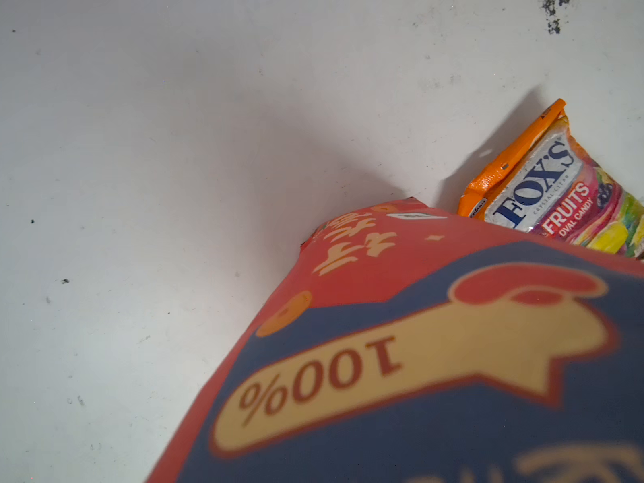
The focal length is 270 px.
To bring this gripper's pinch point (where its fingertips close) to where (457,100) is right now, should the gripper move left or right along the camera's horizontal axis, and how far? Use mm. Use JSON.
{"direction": "right", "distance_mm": 127}

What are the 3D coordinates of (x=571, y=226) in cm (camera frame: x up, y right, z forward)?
(1.1, 19.9, 22.6)

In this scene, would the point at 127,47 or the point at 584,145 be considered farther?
the point at 584,145

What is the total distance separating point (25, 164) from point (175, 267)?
0.506 ft

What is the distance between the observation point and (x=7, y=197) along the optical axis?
228mm

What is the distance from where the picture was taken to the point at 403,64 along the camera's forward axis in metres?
0.24

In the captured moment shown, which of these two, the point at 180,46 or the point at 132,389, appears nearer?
the point at 180,46

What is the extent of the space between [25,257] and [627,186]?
1.850 ft

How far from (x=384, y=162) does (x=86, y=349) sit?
323mm

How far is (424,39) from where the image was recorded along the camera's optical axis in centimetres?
24.1

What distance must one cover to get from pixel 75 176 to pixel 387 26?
303 mm

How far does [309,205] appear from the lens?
24.9 cm

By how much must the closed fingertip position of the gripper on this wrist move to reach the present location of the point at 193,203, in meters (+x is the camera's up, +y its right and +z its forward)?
(0.081, -0.112, 0.146)

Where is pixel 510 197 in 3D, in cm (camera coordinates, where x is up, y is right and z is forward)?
(3.4, 15.7, 23.3)

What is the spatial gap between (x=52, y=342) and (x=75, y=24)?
0.874ft

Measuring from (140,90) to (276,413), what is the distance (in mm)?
276

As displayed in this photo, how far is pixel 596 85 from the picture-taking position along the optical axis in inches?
10.12

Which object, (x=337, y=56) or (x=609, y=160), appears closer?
(x=337, y=56)

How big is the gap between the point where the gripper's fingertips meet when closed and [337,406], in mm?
47

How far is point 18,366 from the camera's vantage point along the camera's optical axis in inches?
9.62

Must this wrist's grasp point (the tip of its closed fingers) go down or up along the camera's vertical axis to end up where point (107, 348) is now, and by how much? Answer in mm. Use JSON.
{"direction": "down", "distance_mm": 46}

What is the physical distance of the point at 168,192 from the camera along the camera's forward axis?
0.781 ft

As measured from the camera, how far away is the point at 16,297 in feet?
0.78

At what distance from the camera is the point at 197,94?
232mm

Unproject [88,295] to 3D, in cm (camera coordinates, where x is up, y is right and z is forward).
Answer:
(-4.6, -21.7, 24.2)
